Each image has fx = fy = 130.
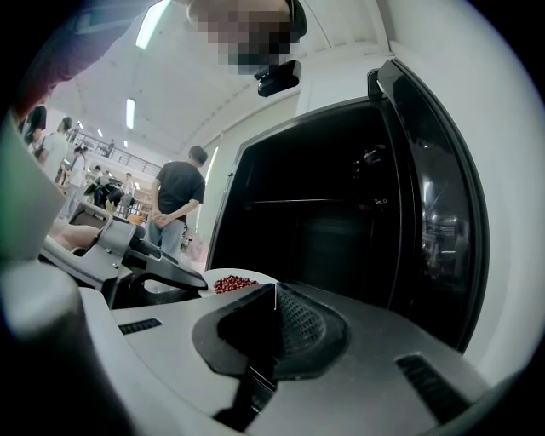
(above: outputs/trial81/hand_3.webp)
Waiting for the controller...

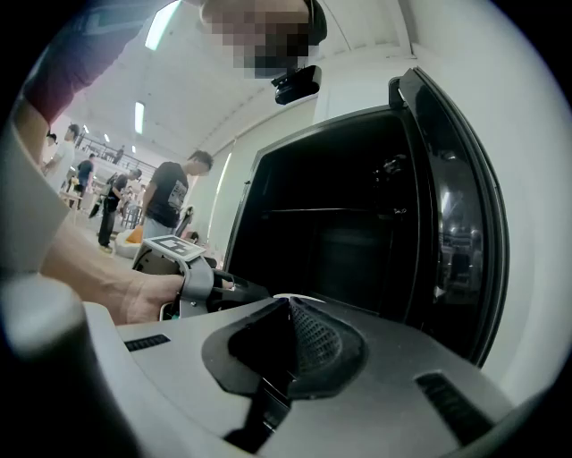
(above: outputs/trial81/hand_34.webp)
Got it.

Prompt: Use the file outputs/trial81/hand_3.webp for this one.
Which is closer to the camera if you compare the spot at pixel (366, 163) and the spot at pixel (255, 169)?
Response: spot at pixel (366, 163)

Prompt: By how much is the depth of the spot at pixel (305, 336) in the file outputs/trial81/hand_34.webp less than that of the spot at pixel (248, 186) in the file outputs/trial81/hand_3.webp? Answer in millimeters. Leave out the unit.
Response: 284

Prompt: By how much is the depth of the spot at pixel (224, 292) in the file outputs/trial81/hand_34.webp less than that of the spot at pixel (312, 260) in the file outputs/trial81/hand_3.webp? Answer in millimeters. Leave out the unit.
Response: 344

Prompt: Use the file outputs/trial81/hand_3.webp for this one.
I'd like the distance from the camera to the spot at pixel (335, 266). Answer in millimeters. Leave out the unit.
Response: 438

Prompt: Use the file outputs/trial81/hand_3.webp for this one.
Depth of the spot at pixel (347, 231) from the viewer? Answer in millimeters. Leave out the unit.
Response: 440

